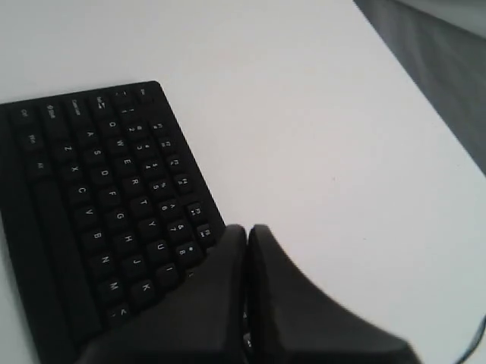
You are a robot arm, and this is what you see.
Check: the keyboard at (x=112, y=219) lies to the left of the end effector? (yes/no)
yes
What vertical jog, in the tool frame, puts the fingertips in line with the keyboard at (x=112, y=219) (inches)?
2.3 down
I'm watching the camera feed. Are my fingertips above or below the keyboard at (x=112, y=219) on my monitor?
below
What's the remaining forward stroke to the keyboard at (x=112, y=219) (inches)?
5.7
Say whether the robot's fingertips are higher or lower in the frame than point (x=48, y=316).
higher
